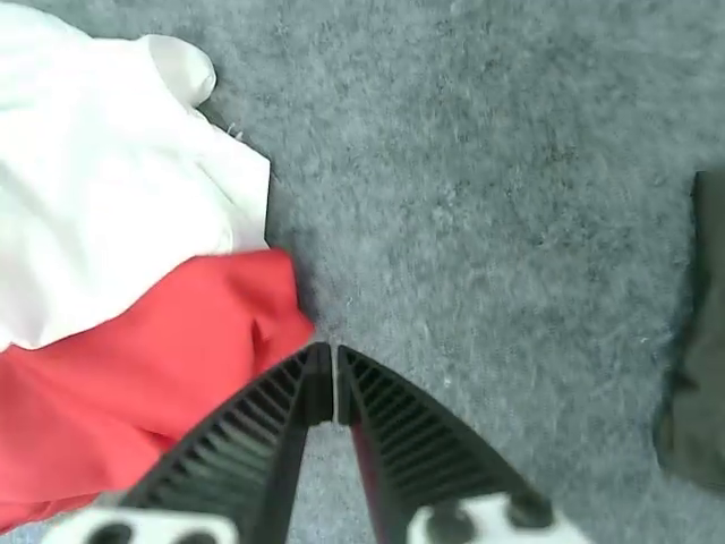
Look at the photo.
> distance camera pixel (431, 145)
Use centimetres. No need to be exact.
25 cm
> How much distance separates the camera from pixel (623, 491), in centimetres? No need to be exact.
27 cm
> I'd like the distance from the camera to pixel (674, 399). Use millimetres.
259 mm
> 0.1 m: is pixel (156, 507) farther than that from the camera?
No
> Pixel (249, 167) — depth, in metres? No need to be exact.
0.25 m
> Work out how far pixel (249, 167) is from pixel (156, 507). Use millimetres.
189 mm
